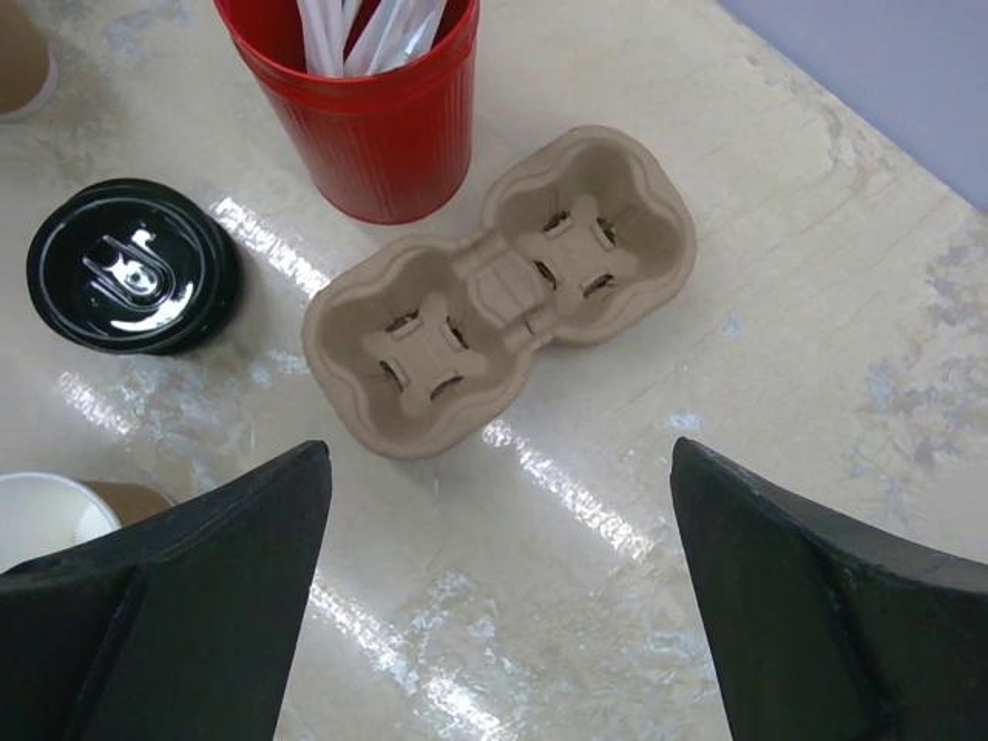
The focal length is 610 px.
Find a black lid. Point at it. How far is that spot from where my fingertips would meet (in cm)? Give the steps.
Where the fingertips would meet: at (500, 453), depth ≈ 14.9 cm
Black lid: at (131, 269), depth ≈ 32.6 cm
Ahead = object depth - fingertip depth = 32.6 - 14.9 = 17.7 cm
Right of the fingertips ≈ -20.2 cm
Down from the fingertips ≈ -7.8 cm
Total distance = √(ahead² + right² + down²) = √(17.7² + (-20.2)² + (-7.8)²) = 28.0 cm
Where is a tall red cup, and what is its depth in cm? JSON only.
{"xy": [382, 139], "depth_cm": 27.9}
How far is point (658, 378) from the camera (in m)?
0.388
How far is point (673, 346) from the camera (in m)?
0.391
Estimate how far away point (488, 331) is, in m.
0.326
